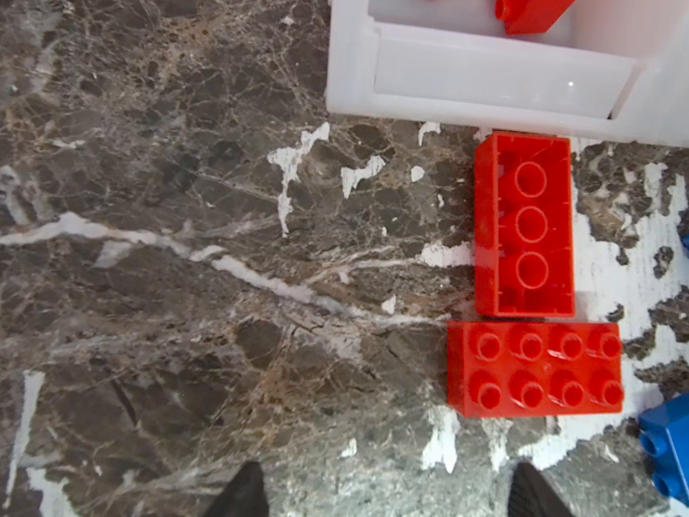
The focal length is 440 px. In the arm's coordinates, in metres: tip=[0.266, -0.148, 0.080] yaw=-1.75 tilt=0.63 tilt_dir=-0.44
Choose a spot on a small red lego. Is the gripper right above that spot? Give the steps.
Small red lego: pixel (524, 370)
Where the gripper would land: (344, 409)
Error right in the image ~ 0.065 m
Error up in the image ~ 0.014 m
Image right, in the arm's axes = (cos(yaw), sin(yaw)) = (cos(-1.75), sin(-1.75)) = (-0.178, -0.984)
Image up, in the arm's axes = (-sin(yaw), cos(yaw)) = (0.984, -0.178)
Move = error right * image right + error up * image up = 0.065 * (-0.178, -0.984) + 0.014 * (0.984, -0.178) = (0.002, -0.066) m
Target = tip + move = (0.266, -0.148) + (0.002, -0.066) = (0.268, -0.214) m
Length of the move = sqrt(0.002**2 + (-0.066)**2) = 0.066 m
Lined up (within 0.02 m)? 0.066 >= 0.02, so no
